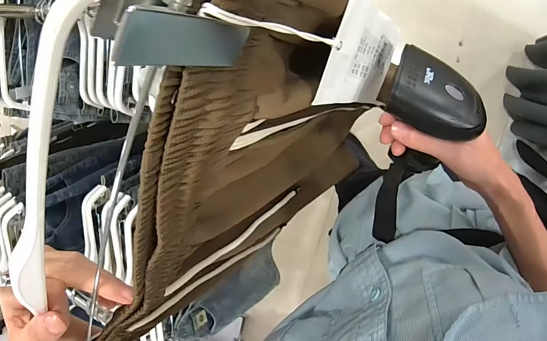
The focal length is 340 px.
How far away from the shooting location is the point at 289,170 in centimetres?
36.9

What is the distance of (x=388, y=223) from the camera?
0.446 metres

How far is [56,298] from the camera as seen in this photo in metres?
0.181

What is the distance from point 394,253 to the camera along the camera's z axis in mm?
381

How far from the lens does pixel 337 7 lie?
16.5 cm

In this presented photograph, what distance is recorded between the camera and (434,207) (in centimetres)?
41.5

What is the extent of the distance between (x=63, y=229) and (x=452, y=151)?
73.9 cm

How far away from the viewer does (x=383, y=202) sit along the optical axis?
47.4 centimetres

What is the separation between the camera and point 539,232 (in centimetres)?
28.1

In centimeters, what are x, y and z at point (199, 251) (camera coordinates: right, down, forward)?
(-6.3, 6.9, 28.1)

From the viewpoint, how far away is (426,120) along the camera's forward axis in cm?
23.3

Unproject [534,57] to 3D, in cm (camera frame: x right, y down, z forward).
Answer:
(110.5, -48.2, 107.5)

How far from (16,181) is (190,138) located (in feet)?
2.190

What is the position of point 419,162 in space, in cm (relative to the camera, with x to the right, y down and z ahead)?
(15.5, -0.9, 34.0)
